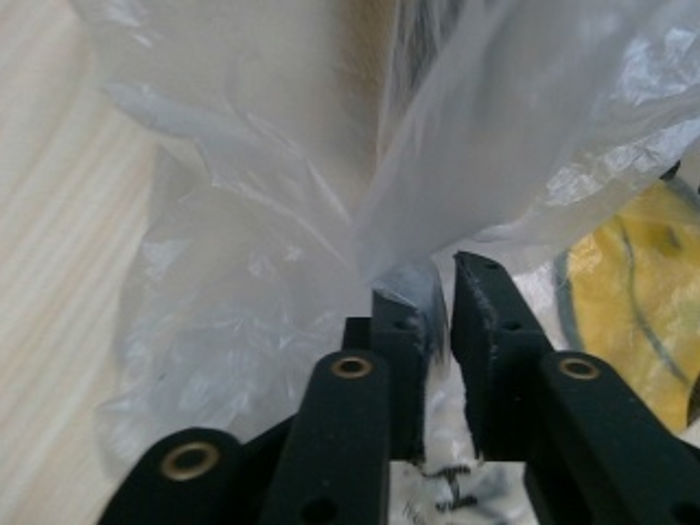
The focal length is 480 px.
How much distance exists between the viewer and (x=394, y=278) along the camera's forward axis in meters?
0.097

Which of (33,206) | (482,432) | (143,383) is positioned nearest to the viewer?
(482,432)

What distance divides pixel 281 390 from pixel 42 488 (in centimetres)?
7.8

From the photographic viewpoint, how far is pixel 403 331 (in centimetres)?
8.0

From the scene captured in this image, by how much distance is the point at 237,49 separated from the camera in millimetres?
196

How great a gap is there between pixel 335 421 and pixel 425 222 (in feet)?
0.160

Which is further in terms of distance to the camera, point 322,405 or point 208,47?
point 208,47

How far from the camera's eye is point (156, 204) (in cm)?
18.1

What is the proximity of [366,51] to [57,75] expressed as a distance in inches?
4.87

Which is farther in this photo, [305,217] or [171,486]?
[305,217]

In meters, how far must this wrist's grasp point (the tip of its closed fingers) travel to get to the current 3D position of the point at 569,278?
0.077

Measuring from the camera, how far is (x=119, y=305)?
172 mm

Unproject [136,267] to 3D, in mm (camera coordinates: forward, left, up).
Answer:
(175, 75, -2)

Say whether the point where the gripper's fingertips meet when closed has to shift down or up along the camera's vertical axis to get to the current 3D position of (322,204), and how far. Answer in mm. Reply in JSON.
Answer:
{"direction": "up", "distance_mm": 28}

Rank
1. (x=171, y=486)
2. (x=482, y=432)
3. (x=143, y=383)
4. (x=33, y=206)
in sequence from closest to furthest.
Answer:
1. (x=171, y=486)
2. (x=482, y=432)
3. (x=143, y=383)
4. (x=33, y=206)

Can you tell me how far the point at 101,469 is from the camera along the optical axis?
0.156m

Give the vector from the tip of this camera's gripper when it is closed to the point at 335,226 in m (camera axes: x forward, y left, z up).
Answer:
(0.058, 0.025, 0.020)

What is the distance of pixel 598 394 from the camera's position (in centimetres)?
6.2

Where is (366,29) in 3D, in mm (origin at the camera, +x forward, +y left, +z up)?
(195, -7, 96)

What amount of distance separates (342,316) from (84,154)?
0.117 m

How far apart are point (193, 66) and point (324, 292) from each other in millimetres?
107

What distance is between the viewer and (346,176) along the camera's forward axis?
0.589 feet

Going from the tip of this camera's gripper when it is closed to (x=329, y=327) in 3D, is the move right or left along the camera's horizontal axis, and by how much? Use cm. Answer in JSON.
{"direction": "left", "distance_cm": 2.7}

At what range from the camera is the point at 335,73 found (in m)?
0.191

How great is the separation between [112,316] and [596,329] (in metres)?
0.167

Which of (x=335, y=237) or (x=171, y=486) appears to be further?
(x=335, y=237)

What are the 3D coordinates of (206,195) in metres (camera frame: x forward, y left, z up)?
(0.180, 0.052, 0.025)
